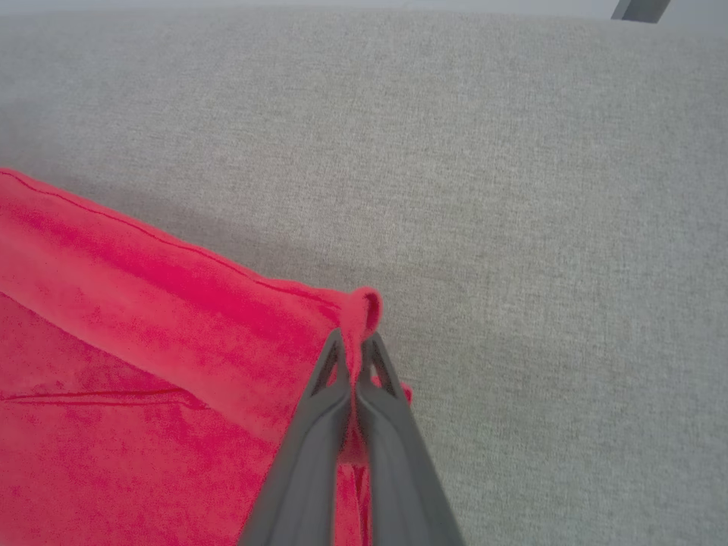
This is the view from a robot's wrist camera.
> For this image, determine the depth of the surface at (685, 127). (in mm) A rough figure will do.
about 231 mm
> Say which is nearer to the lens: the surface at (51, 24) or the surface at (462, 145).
the surface at (462, 145)
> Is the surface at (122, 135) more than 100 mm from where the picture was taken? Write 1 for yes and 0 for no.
1
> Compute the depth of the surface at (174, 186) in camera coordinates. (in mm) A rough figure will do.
about 237 mm
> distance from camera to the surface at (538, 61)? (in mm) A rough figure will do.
about 261 mm
